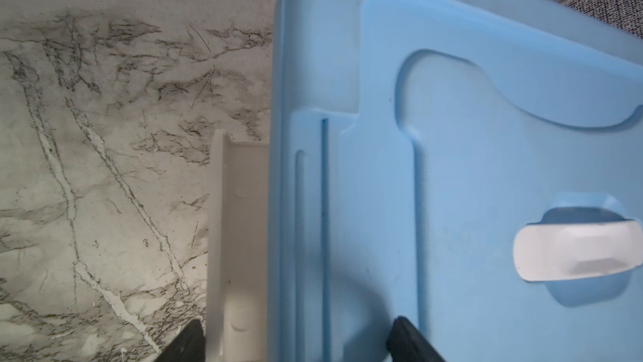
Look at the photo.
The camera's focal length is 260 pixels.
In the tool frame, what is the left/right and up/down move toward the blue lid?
7.4 centimetres to the right; 6.1 centimetres up
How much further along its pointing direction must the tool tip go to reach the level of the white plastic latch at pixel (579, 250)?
4.0 centimetres
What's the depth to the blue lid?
11.3 centimetres
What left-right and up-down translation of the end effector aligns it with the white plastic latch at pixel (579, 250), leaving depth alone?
14.2 centimetres to the right; 0.1 centimetres up
